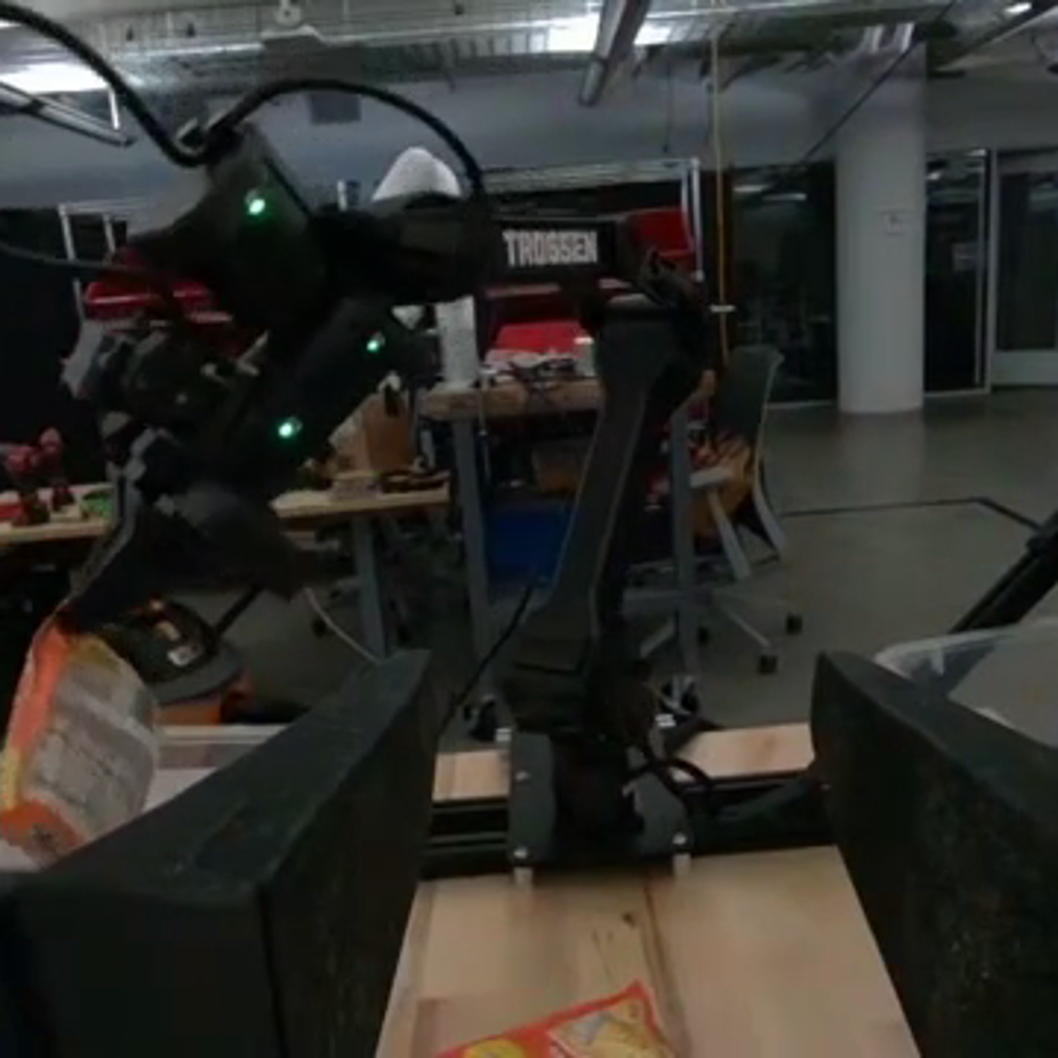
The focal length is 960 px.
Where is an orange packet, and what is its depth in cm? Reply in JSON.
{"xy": [83, 724], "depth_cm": 42.9}
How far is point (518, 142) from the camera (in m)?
5.29
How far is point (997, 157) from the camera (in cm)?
542.0
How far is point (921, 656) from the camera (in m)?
0.61
